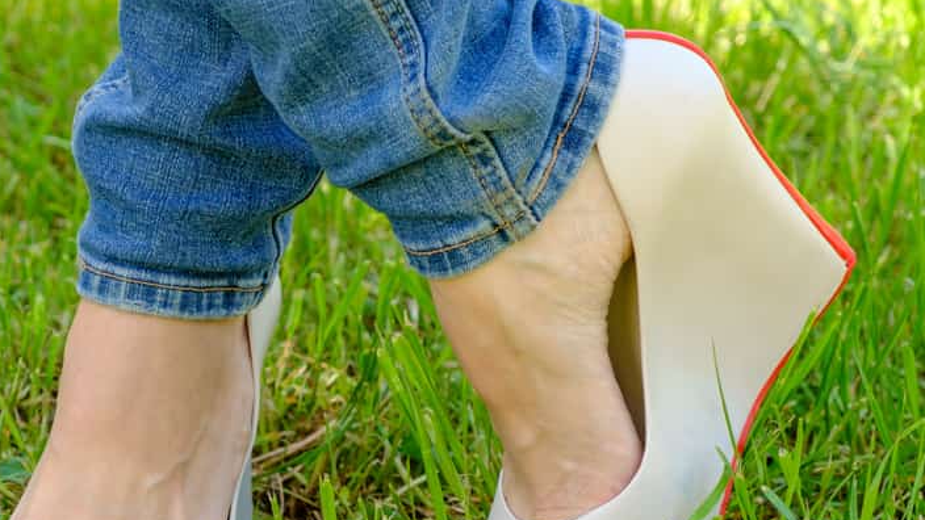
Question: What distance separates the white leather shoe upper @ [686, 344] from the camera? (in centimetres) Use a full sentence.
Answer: The white leather shoe upper @ [686, 344] has a depth from the camera of 78.3 centimetres.

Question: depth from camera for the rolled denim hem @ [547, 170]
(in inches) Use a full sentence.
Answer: Relative to the camera, the rolled denim hem @ [547, 170] sits at a depth of 28.5 inches.

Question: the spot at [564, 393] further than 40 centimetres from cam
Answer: Yes

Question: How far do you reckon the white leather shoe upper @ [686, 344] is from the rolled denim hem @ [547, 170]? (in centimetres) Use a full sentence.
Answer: As the crow flies, the white leather shoe upper @ [686, 344] to the rolled denim hem @ [547, 170] is 10.3 centimetres.

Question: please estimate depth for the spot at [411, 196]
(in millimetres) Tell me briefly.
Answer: The spot at [411, 196] is at a depth of 708 millimetres.

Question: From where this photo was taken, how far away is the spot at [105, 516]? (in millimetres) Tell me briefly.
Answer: The depth of the spot at [105, 516] is 804 millimetres.

